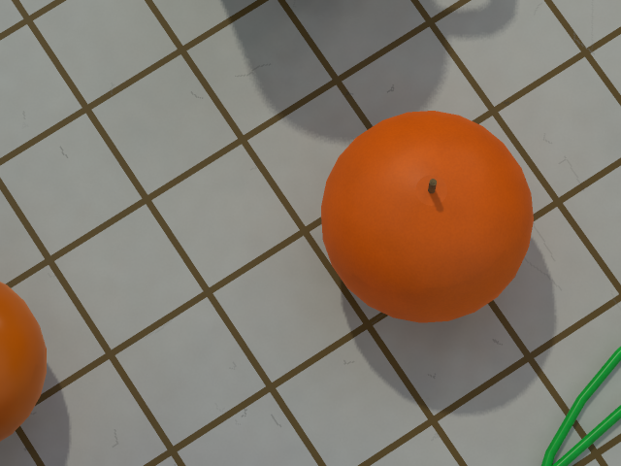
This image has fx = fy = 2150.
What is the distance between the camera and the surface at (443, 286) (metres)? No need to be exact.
Depth: 0.75 meters.

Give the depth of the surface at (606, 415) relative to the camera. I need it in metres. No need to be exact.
Around 0.79 meters.

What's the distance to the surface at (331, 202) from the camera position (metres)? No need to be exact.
About 0.76 meters from the camera.

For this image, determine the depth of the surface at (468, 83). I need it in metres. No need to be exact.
The surface at (468, 83) sits about 0.83 meters away.

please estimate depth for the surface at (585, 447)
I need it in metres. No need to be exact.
That's 0.79 meters.

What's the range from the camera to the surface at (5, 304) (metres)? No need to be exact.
Approximately 0.75 meters.

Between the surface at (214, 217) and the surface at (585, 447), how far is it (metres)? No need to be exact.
About 0.16 meters apart.

